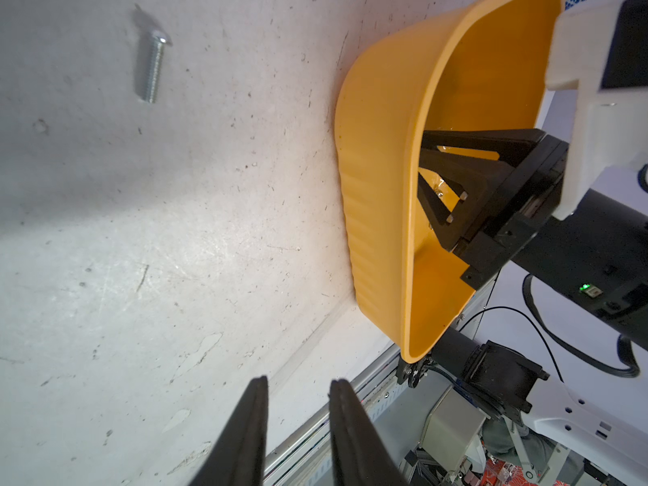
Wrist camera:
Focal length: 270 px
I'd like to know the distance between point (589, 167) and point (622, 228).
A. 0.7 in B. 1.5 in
B
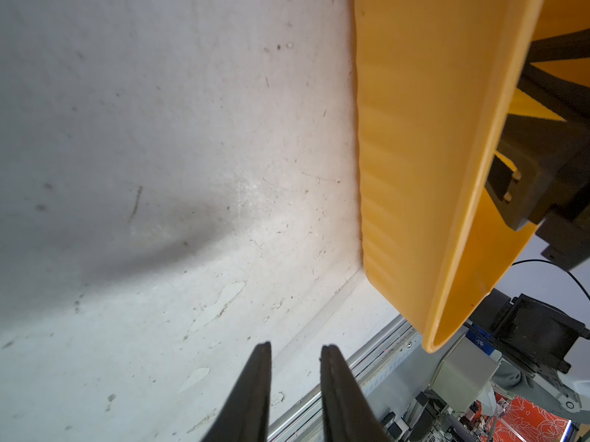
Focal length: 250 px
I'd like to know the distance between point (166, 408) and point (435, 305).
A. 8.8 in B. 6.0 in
B
